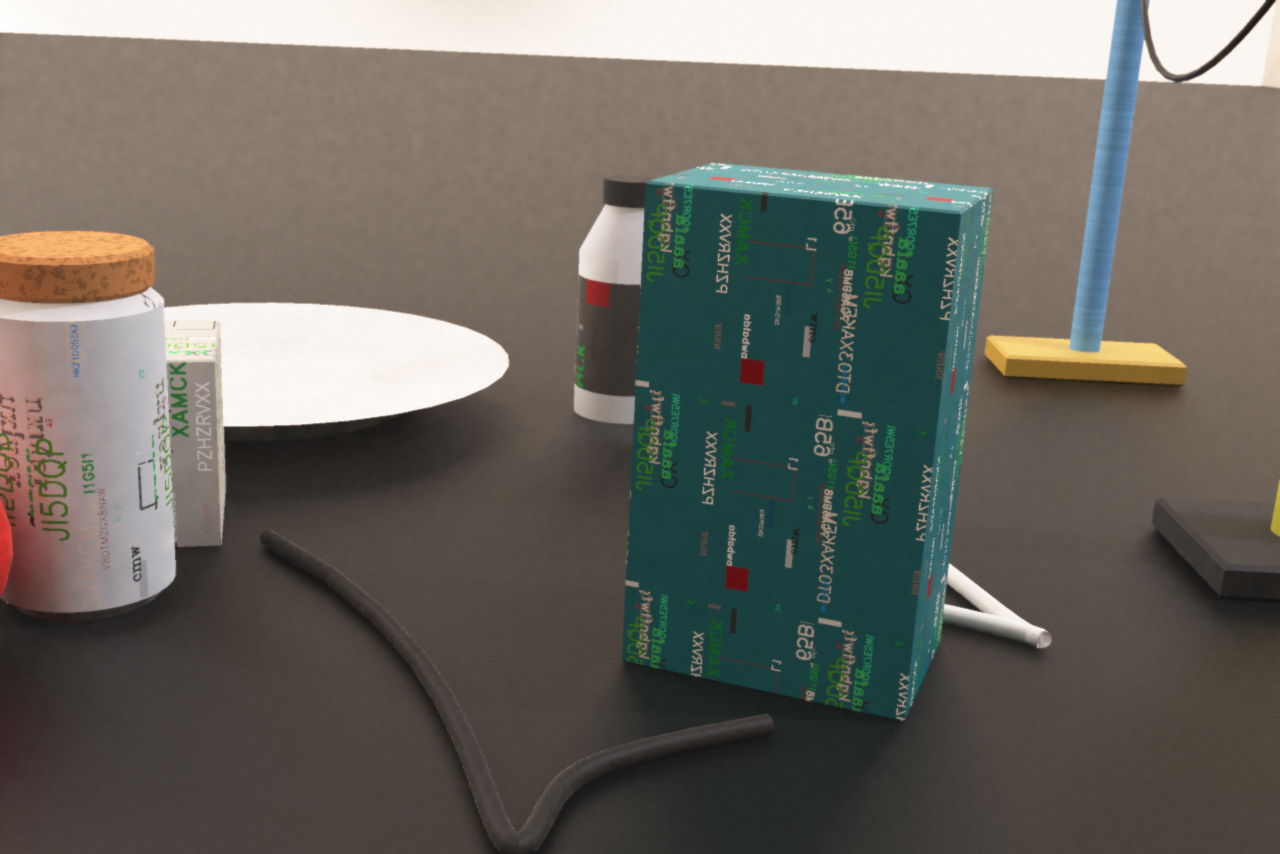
Operator: Tell me if the bottle seen at (x=610, y=304) is beyond 300 millimetres from the camera. Write 1 for yes and 0 for no.
Robot: 1
Operator: What's the distance from my viewpoint to the box seen at (x=800, y=428)? No need to be exact. Say it as you would aloud.
Robot: Four hundred fifty-five millimetres.
Operator: 1200 millimetres — is the point at (x=971, y=401) closer than that to the camera? Write 1 for yes and 0 for no.
Robot: 1
Operator: how far away is the point at (x=191, y=231) from the camera in this shot
No need to be exact. Say it as you would aloud.
Robot: One thousand two hundred seventy-seven millimetres.
